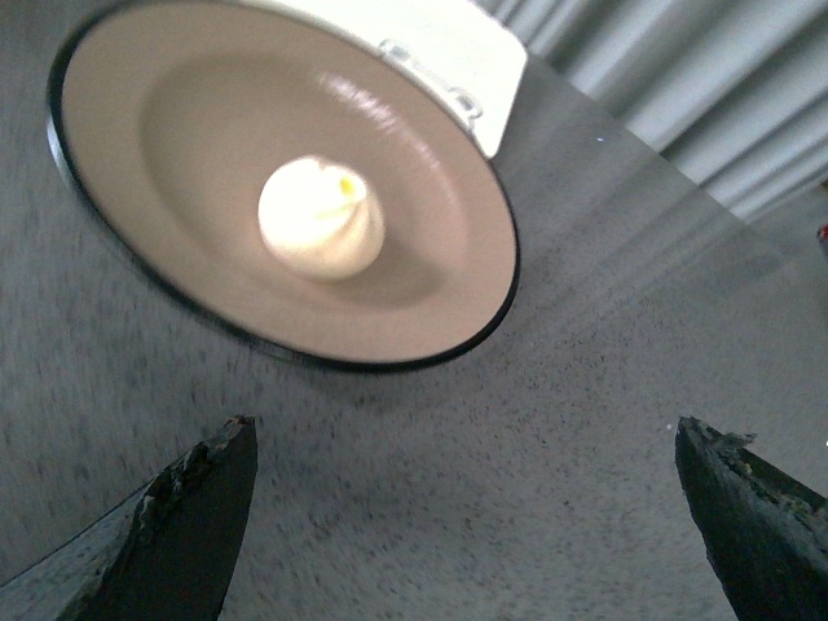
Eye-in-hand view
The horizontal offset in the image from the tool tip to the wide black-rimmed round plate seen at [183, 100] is 11.7 centimetres to the left.
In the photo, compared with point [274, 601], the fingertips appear higher.
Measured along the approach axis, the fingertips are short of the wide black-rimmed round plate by 18.2 centimetres.
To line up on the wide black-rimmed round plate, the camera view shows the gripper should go up.
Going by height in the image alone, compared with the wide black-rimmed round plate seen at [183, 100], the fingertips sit lower.
